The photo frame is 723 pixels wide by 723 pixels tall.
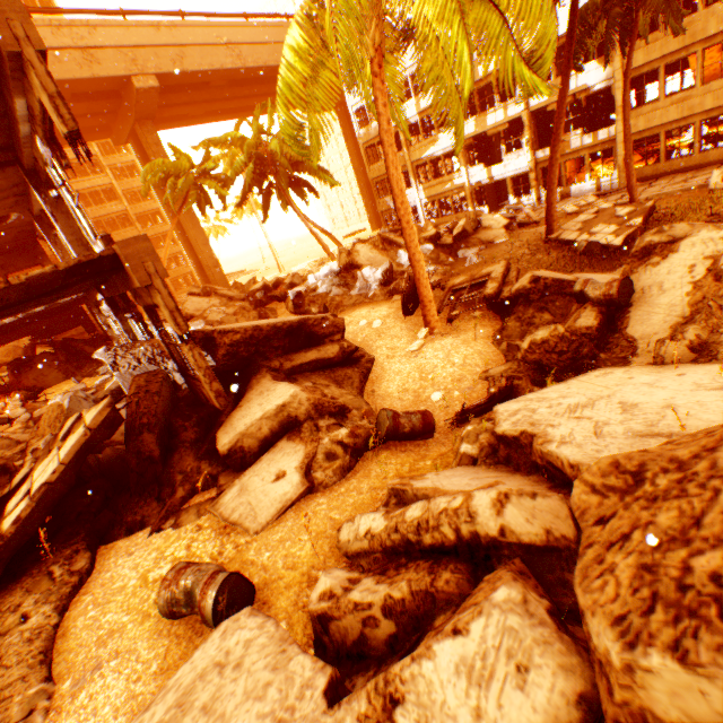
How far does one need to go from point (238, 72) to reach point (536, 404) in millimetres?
36569

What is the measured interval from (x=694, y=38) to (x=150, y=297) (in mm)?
26114

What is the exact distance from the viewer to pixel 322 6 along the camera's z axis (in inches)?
203

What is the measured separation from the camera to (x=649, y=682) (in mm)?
1355

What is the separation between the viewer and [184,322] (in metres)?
5.95

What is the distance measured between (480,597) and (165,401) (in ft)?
21.9

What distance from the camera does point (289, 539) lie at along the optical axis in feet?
14.6

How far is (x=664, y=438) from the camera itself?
125 inches

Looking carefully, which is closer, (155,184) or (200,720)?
(200,720)

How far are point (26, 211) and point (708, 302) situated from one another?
58.4 ft

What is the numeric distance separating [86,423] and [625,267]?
9.89 metres

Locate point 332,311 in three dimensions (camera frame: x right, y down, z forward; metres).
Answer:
(-1.17, -2.05, 14.73)

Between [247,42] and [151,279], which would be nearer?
[151,279]

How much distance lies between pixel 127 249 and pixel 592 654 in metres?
6.57

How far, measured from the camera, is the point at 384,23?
6207 mm

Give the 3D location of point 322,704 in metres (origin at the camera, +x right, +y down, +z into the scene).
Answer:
(-0.23, 2.02, 2.13)

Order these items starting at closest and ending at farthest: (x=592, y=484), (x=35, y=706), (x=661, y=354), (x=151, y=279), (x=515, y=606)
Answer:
(x=515, y=606) → (x=592, y=484) → (x=35, y=706) → (x=661, y=354) → (x=151, y=279)

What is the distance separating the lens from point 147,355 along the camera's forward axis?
8.38 metres

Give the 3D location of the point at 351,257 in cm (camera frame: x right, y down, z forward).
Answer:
(-46, -496, 1716)

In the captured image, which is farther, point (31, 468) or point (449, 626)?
point (31, 468)

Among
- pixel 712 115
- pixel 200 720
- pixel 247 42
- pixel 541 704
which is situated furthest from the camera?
pixel 247 42

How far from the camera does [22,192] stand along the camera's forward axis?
9844mm

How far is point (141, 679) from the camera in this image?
3.40 m
